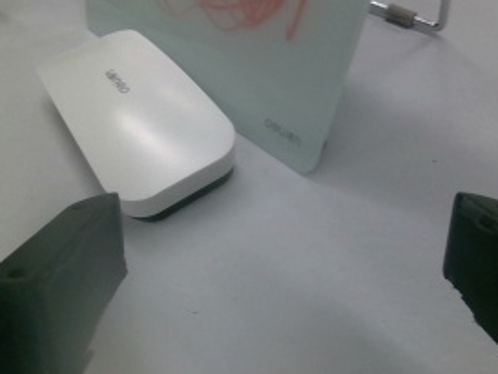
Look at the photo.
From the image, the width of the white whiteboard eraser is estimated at 60 millimetres.
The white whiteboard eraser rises 31 millimetres from the table.
